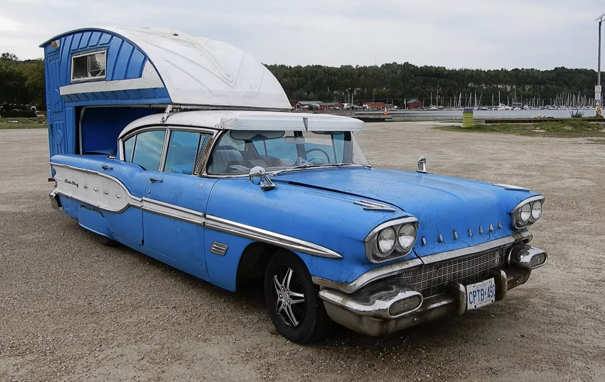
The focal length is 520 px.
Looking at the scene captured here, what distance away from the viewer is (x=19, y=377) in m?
3.15

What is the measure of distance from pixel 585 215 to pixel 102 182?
261 inches

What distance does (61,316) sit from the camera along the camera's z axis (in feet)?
13.4

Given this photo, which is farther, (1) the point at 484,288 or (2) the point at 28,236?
(2) the point at 28,236

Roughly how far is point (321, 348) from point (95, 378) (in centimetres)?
142

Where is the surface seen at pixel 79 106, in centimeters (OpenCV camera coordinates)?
(-307, -117, 721)

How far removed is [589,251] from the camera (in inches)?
228

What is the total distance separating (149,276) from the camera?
16.6 feet

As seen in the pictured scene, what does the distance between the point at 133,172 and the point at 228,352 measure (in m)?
2.46

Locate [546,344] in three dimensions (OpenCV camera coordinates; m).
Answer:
(1.68, 1.05, 3.58)

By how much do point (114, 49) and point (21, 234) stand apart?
264cm

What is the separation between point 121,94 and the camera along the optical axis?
6.32 meters

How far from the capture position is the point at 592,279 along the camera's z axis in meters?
4.89

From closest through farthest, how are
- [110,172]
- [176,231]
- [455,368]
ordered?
[455,368] → [176,231] → [110,172]

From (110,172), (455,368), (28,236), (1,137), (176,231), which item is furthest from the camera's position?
(1,137)

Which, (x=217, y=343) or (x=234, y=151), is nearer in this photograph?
(x=217, y=343)

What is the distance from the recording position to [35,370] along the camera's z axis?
322 cm

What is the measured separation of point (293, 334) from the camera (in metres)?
3.53

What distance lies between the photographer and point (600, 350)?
11.5 ft

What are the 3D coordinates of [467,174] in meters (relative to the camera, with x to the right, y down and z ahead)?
(3.72, -0.37, 11.78)

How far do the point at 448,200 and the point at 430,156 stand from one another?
1282cm

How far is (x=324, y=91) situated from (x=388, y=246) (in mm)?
66913

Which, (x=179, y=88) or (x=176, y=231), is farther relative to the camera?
(x=179, y=88)
